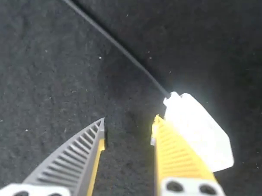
- the surface at (26, 147) to the surface at (239, 127) dist: 16.3 cm.
- distance from camera to the surface at (109, 193): 16.8 cm.
- closest between the surface at (26, 147) and the surface at (141, 15): The surface at (141, 15).
- distance from camera to the surface at (91, 71): 13.3 cm.
- the surface at (84, 66) depth (from camera): 13.2 cm.
- depth reading for the surface at (73, 83): 13.5 cm.
